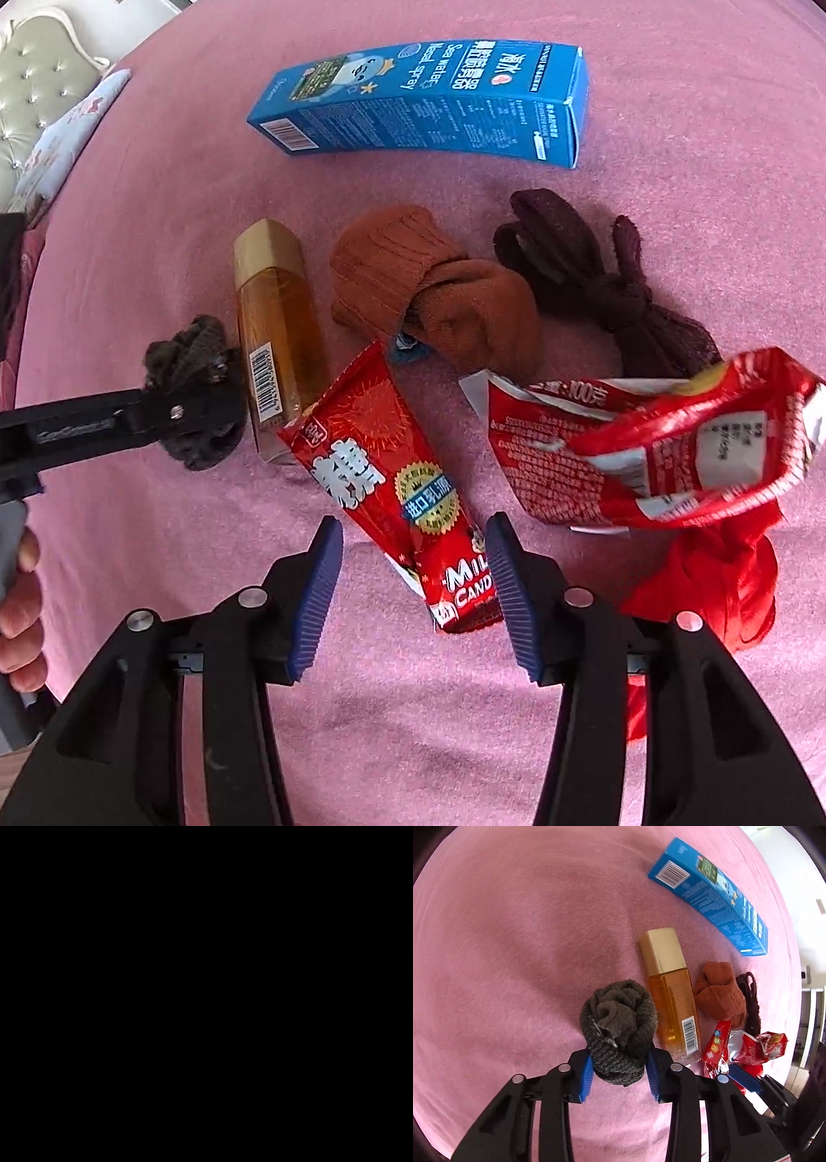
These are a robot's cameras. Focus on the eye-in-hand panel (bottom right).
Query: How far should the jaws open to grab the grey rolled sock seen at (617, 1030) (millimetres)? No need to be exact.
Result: 45 mm
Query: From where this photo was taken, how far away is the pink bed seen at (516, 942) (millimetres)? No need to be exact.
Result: 100 mm
